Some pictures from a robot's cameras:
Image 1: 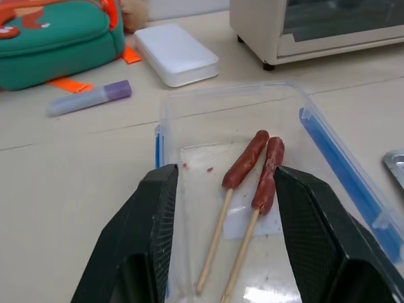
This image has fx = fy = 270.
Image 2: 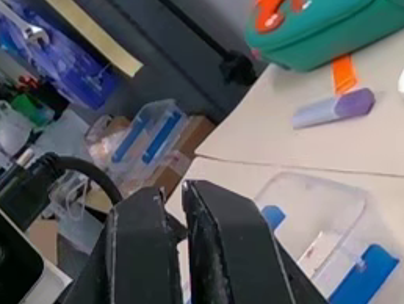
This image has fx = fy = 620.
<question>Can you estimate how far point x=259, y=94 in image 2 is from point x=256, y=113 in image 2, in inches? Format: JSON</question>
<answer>{"estimate_in": 1.8}</answer>
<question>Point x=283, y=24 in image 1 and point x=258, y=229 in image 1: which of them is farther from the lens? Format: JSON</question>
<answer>{"estimate": "point x=283, y=24 in image 1"}</answer>
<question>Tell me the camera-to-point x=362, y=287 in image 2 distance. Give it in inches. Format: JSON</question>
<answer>{"estimate_in": 16.9}</answer>
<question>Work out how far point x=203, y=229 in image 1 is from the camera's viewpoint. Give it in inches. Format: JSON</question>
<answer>{"estimate_in": 9.1}</answer>
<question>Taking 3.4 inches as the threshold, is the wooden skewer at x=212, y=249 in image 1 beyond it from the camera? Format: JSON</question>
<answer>{"estimate": true}</answer>
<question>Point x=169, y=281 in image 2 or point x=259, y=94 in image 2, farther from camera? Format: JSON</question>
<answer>{"estimate": "point x=259, y=94 in image 2"}</answer>
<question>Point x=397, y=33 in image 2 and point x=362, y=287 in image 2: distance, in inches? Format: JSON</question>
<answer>{"estimate_in": 15.1}</answer>
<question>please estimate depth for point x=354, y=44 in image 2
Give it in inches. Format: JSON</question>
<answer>{"estimate_in": 29.5}</answer>
